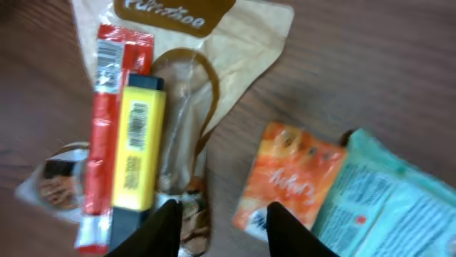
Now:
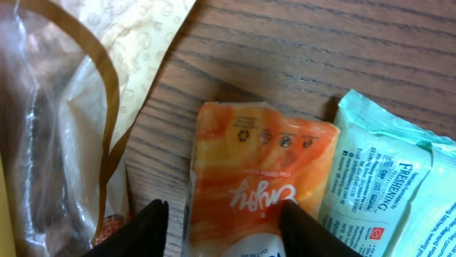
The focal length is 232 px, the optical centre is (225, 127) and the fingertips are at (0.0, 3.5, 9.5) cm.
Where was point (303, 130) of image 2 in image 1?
[324, 148]
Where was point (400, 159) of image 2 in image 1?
[380, 175]
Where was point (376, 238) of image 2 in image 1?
[360, 223]
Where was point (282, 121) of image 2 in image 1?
[312, 140]
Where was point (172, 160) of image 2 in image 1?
[236, 151]
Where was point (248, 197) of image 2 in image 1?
[280, 179]
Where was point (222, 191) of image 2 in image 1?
[266, 171]
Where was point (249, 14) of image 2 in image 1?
[304, 70]
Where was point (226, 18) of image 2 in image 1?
[289, 71]
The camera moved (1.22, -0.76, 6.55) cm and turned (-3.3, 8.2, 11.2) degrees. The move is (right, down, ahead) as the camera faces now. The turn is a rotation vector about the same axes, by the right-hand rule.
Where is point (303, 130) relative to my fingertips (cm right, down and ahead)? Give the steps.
Match in image 1: (324, 148)
Lens distortion: small, but there's too little parallax to triangulate reliably
Estimated depth ≈ 8.2 cm
Right of the camera = (x - centre x) × depth / focal length = (303 - 225) × 8.2 / 232 = 2.8 cm
Down from the camera = (y - centre y) × depth / focal length = (130 - 127) × 8.2 / 232 = 0.1 cm
Offset = (right, down, depth) - fingertips = (2.8, 0.1, 8.2) - (0.0, 3.5, 9.5) = (2.8, -3.4, -1.3) cm
Between the fingers? no
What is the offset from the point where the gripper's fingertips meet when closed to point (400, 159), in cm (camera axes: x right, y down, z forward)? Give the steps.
Match in image 1: (380, 175)
Lens distortion: small
With the camera's turn undone = (380, 175) rotated by (3.3, -8.2, -11.2) degrees = (340, 133)
Disparity in x = 340 - 400 = -60 px
Pixels from centre = 340 - 225 = 115 px
Depth = (focal length × move right - pixels from centre × move ahead) / disparity = (232 × 1.22 - 115 × 6.55) / (-60) = (283.04 - 753.25) / (-60) = -470.21 / (-60) = 7.8 cm
Right of the camera = (x - centre x) × depth / focal length = (400 - 225) × 7.8 / 232 = 5.9 cm
Down from the camera = (y - centre y) × depth / focal length = (159 - 127) × 7.8 / 232 = 1.1 cm
Offset = (right, down, depth) - fingertips = (5.9, 1.1, 7.8) - (0.0, 3.5, 9.5) = (5.9, -2.4, -1.7) cm
Between the fingers? no
